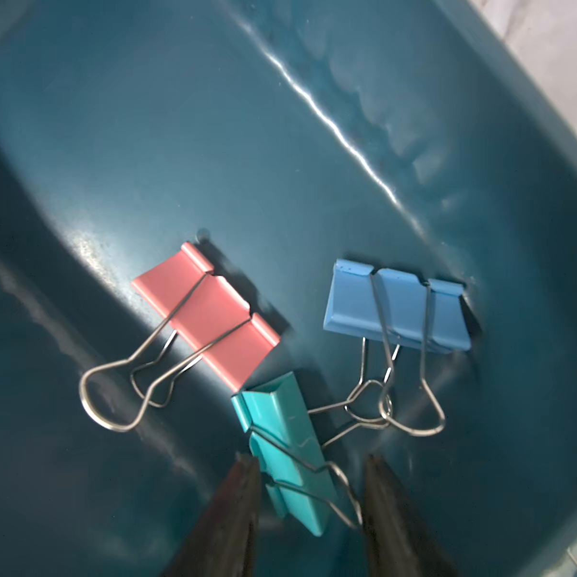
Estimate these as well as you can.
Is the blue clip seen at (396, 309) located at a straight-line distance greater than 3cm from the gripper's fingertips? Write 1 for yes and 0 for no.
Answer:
1
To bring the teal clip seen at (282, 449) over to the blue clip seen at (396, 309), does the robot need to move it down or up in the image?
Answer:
up
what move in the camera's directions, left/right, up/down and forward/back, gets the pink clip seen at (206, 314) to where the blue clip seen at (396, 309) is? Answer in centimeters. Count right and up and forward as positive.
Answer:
(6.9, 0.2, 0.0)
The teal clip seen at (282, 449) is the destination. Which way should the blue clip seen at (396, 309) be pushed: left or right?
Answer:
left
